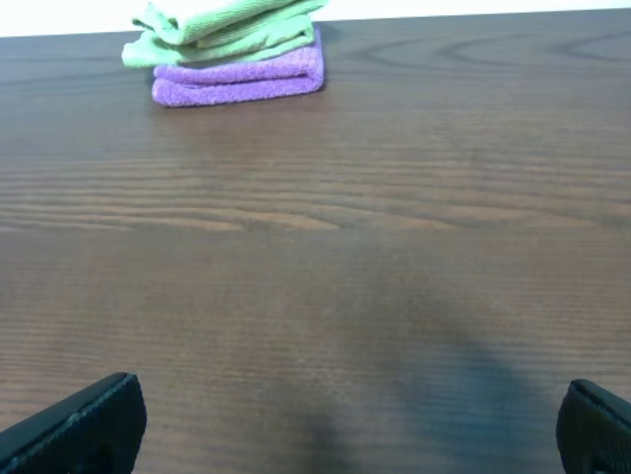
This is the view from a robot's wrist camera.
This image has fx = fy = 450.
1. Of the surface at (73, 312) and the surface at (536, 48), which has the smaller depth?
surface at (73, 312)
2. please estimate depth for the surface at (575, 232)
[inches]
10.2
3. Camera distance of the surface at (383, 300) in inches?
9.6
